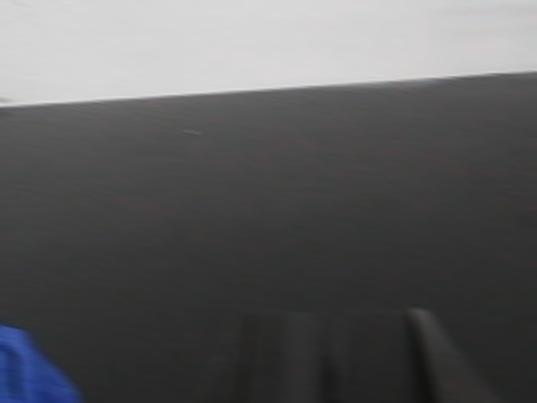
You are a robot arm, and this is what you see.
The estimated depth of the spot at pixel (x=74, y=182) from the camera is 0.692 m.
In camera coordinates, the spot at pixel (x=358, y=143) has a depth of 0.723 m.
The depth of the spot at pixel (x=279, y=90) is 0.886 m.
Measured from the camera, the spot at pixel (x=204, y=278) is 0.528 m away.
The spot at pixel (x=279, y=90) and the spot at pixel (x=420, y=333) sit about 0.793 m from each other.
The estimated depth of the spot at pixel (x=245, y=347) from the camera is 0.106 m.
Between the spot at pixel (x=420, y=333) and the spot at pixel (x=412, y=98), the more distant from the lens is the spot at pixel (x=412, y=98).
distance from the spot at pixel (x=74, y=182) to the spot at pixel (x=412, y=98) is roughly 0.359 m
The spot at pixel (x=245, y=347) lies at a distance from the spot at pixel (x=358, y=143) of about 0.628 m.
